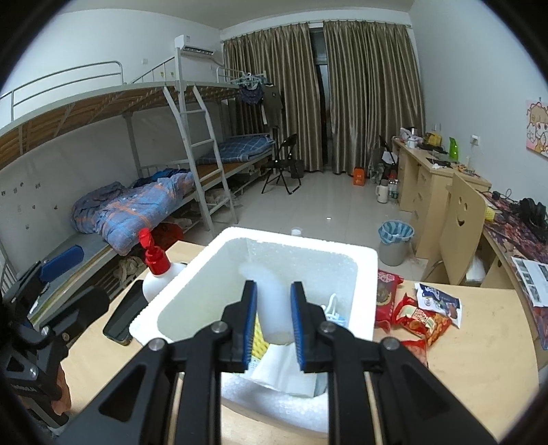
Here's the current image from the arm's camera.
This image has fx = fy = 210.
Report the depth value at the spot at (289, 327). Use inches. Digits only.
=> 4.2
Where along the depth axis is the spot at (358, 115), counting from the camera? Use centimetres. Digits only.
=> 264.4
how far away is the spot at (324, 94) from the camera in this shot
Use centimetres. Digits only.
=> 286.8
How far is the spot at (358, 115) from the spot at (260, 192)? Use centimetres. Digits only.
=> 192.9
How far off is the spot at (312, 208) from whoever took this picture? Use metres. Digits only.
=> 2.317
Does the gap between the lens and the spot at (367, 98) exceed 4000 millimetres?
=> No.
